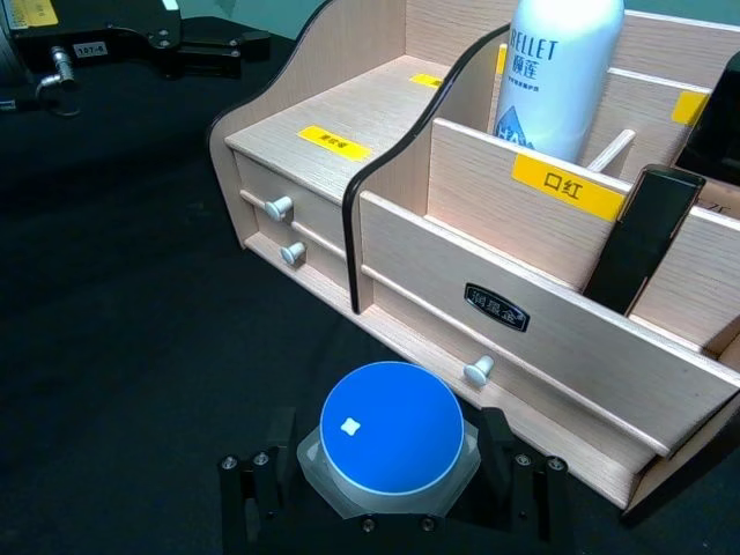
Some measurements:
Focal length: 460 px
[request] What distance separates point <428, 54> from the camera? Answer in a sentence.
[reply] The depth is 342 millimetres.
[request] What distance separates point <95, 309> from the camera? Answer in a sentence.
[reply] The depth is 291 millimetres.
[request] What distance separates point <219, 376> from the camera? Answer in a sentence.
[reply] The depth is 251 millimetres.
[request] What distance separates point <594, 525> from the camera? Answer in a sentence.
[reply] The depth is 192 millimetres.
[request] What distance separates point <490, 187> from the camera? Answer in a sentence.
[reply] The depth is 228 millimetres.
[request] What distance separates point <437, 531> from the camera? Answer in a sentence.
[reply] The depth is 102 millimetres.
[request] Where along the depth axis is point <692, 400>, counting from the camera? Answer in a sentence.
[reply] It's 149 millimetres away.
